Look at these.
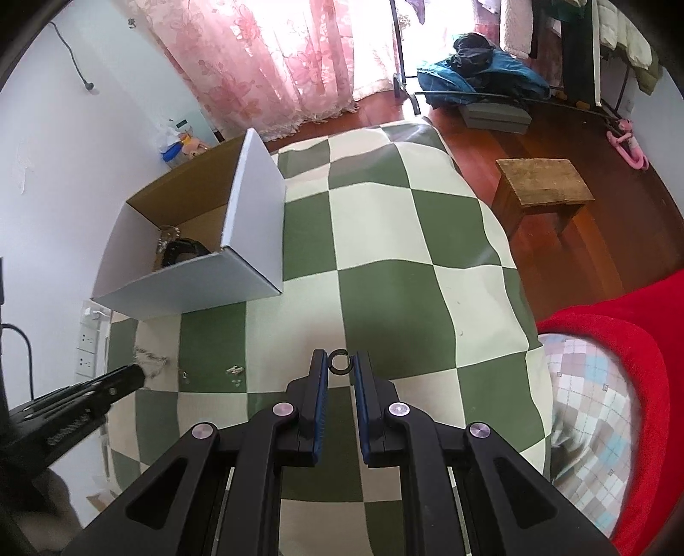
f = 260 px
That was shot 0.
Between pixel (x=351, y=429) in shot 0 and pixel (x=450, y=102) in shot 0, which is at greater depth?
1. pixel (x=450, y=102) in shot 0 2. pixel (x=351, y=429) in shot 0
1

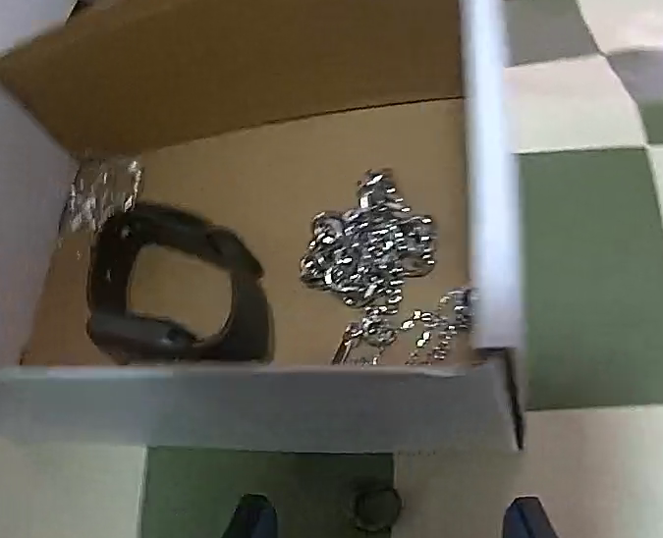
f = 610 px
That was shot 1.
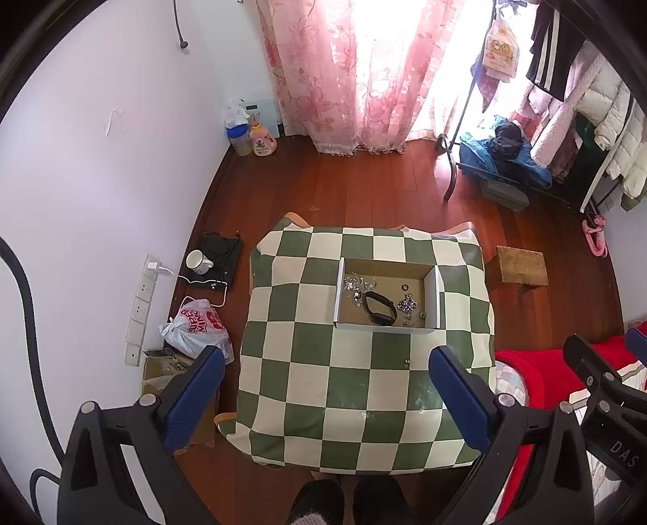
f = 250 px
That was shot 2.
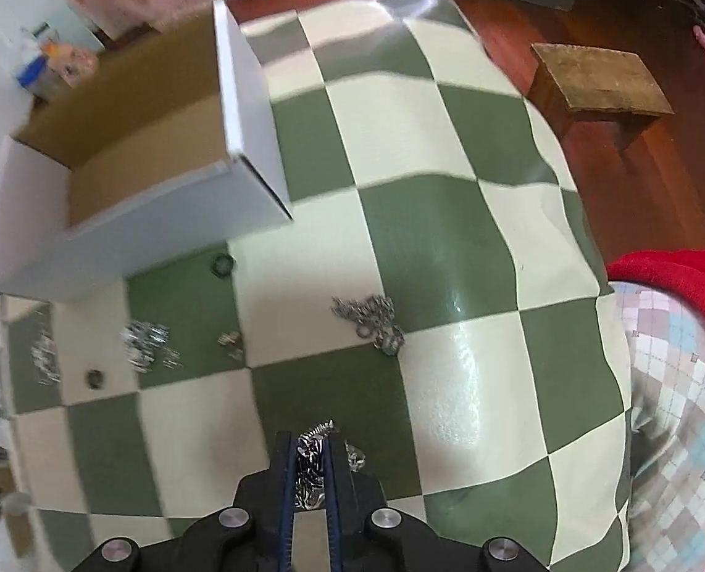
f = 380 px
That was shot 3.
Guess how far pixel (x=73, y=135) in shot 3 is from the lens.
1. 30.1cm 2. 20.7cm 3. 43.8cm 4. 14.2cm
2

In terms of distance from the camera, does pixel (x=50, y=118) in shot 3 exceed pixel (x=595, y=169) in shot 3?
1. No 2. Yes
1

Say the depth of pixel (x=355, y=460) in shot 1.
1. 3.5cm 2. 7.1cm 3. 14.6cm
3

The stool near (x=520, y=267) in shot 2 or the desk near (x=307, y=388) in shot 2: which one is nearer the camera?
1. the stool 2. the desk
2

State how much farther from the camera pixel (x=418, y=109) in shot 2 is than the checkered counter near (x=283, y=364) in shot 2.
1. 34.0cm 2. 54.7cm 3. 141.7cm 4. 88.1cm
2

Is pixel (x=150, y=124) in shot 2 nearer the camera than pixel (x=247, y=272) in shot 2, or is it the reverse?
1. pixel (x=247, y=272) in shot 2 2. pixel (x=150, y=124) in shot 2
2

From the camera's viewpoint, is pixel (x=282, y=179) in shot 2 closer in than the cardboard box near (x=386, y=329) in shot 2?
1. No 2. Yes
1

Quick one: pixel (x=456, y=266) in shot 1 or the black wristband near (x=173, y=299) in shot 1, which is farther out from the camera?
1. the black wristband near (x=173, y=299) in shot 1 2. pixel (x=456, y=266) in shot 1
1

